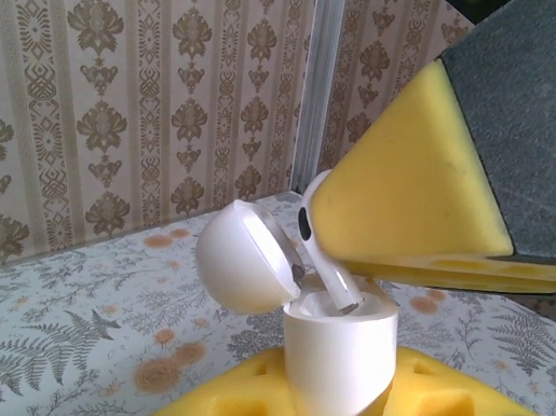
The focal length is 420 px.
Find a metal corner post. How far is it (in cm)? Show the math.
Pixel: (325, 69)
Opposite edges: (306, 74), (333, 78)
Apparent size = √((333 − 306)² + (78 − 74)²) = 27 px
Physical size ≈ 5.6 cm
Depth = focal length × physical size / apparent size = 420 × 5.6 / 27 = 87.1 cm
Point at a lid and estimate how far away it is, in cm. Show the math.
Pixel: (244, 258)
Opposite edges: (214, 218), (279, 306)
Apparent size = √((279 − 214)² + (306 − 218)²) = 109 px
Physical size ≈ 1.9 cm
Depth = focal length × physical size / apparent size = 420 × 1.9 / 109 = 7.3 cm
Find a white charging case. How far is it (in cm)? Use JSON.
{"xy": [338, 376], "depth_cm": 6.9}
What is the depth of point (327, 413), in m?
0.07
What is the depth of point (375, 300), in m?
0.08
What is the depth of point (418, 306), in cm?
60.9
